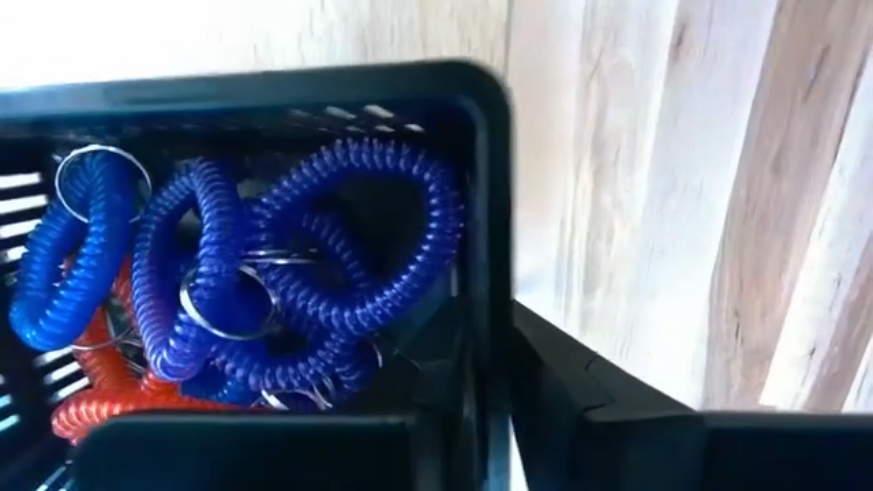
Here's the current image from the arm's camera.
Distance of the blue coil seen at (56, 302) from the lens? about 11.3 cm
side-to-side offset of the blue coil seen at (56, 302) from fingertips 10.9 cm to the left
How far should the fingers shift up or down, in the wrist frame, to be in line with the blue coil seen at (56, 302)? 0.4 cm up
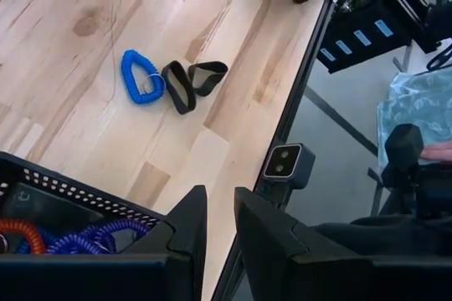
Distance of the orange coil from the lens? about 20.7 cm
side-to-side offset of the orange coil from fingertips 15.9 cm to the left
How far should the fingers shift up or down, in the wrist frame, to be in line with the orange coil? 6.8 cm down
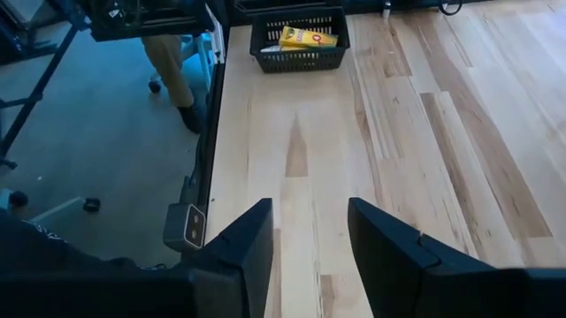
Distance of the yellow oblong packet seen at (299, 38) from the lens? about 48.9 cm
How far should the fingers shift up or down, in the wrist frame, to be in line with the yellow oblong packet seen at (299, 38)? 7.8 cm up
